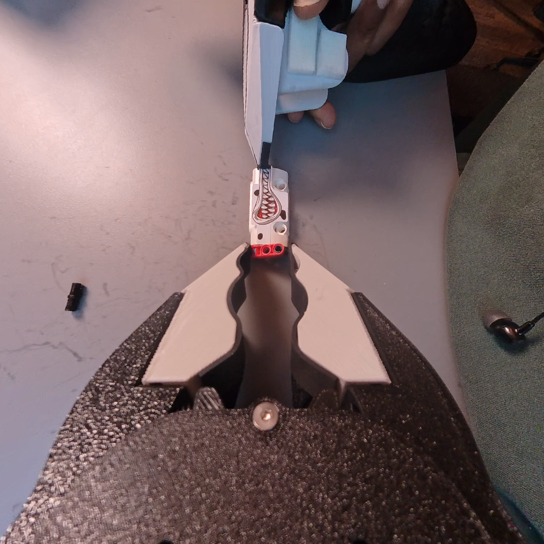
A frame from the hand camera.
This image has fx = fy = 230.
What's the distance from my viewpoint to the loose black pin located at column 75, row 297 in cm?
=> 12.8 cm
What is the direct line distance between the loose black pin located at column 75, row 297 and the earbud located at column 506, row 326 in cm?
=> 25.6 cm
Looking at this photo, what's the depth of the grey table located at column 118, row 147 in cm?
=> 15.4 cm
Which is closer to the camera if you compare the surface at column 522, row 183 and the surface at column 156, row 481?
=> The surface at column 156, row 481
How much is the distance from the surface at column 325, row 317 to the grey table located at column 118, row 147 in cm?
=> 17.5 cm
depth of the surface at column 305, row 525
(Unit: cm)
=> 3.8 cm
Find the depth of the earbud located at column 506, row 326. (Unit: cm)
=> 14.1 cm
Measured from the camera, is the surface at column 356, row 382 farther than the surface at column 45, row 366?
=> No
